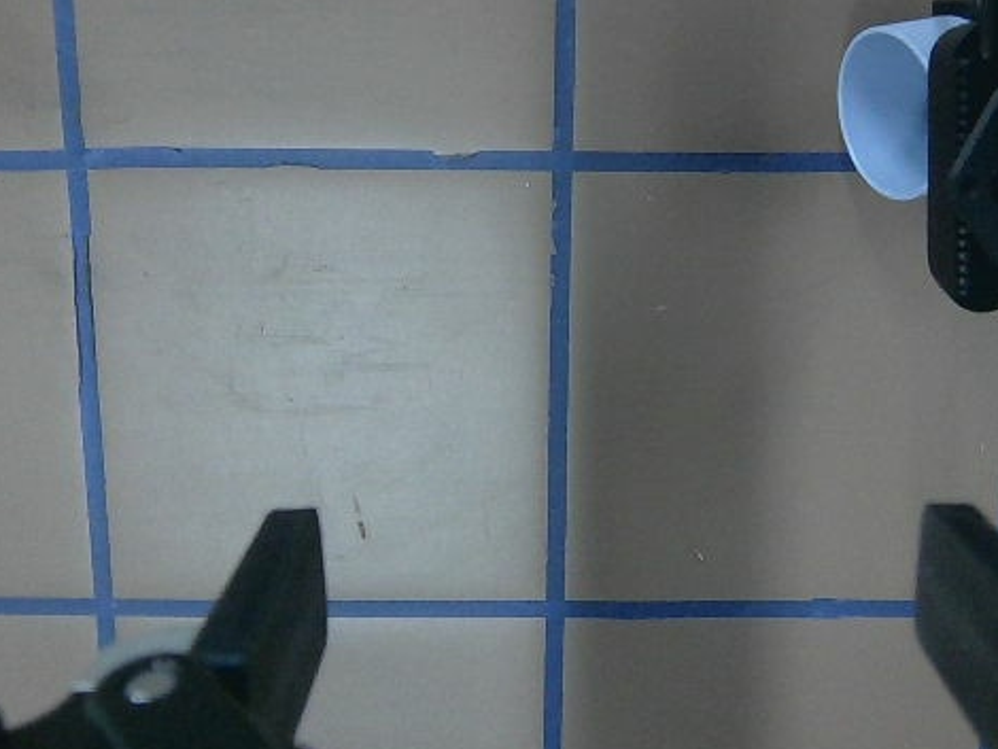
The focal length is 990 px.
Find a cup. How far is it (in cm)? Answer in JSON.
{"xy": [882, 77], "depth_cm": 45.6}
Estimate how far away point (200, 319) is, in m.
0.497
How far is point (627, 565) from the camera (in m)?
0.521
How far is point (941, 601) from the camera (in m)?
0.136
